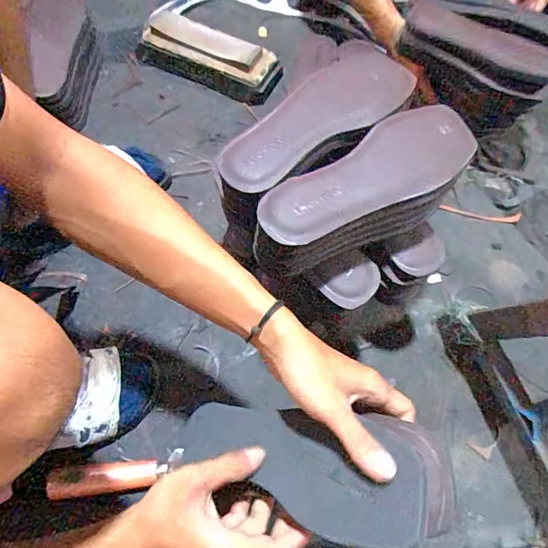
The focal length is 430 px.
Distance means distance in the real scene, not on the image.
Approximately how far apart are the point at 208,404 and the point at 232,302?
281 mm

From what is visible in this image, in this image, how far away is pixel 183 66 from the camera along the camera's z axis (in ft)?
2.628

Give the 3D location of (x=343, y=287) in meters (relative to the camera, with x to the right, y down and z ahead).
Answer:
(0.075, 0.015, 0.460)

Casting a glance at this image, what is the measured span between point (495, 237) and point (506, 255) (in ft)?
0.107

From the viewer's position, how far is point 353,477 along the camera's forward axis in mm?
317

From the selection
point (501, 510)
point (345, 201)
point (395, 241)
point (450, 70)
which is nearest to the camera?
point (345, 201)

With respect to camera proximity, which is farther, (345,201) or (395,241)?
(395,241)

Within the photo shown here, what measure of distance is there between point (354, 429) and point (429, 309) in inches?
14.60

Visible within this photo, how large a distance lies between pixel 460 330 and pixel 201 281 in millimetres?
366

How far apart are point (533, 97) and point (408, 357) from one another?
41.8cm

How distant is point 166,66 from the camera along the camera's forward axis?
81.1 cm

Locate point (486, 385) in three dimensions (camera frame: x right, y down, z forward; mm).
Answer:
(262, 137, 525)

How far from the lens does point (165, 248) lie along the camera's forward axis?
332 millimetres

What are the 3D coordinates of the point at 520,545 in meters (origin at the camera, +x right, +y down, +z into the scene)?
(0.295, 0.324, 0.503)

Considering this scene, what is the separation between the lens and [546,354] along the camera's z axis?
602 millimetres

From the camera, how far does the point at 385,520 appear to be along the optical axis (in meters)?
0.291

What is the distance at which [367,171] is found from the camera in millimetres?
425

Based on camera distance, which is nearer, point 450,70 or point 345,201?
point 345,201

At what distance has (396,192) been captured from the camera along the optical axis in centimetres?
41.1

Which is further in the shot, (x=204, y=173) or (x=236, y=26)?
(x=236, y=26)

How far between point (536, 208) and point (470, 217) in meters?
0.128

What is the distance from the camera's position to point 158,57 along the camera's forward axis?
810 mm

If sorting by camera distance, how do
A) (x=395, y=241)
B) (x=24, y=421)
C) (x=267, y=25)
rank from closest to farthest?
(x=24, y=421), (x=395, y=241), (x=267, y=25)
